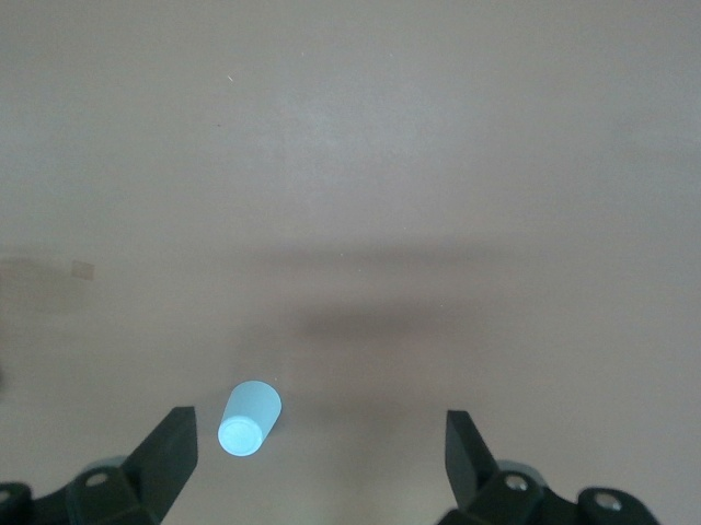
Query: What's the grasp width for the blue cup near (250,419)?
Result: approximately 6.6 centimetres
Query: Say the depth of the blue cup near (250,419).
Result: approximately 53.0 centimetres
